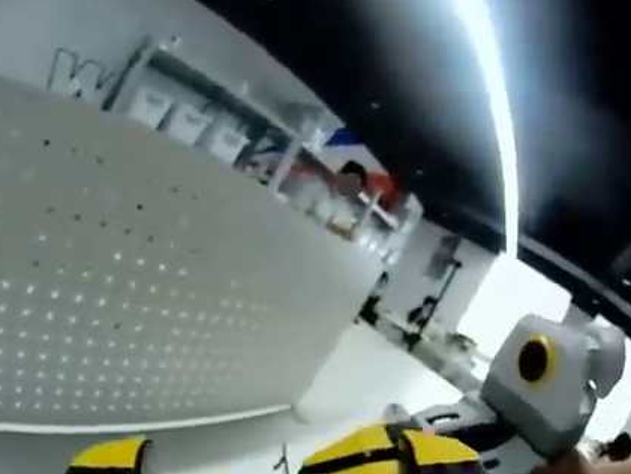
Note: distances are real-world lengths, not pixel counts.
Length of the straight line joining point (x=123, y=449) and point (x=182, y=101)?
About 284.2 centimetres.

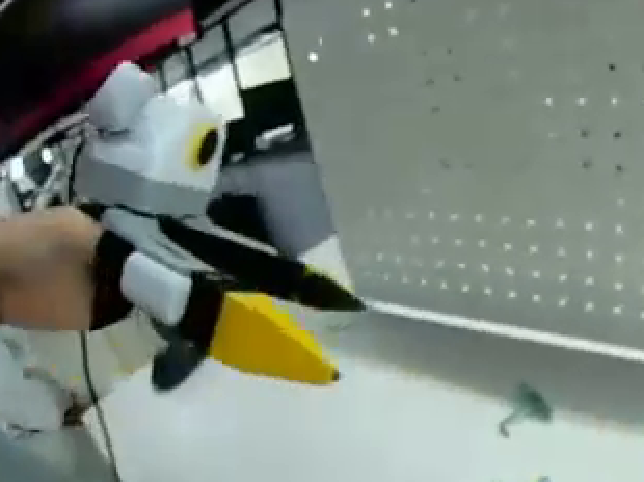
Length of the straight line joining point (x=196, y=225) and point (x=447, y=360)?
About 28.0 centimetres.

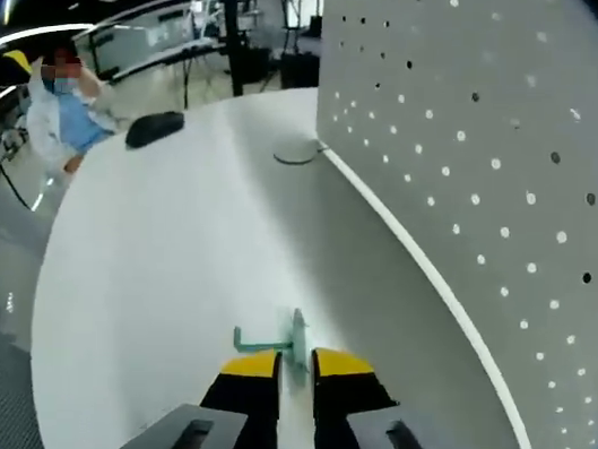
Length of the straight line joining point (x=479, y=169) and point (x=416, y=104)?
About 5.8 centimetres.

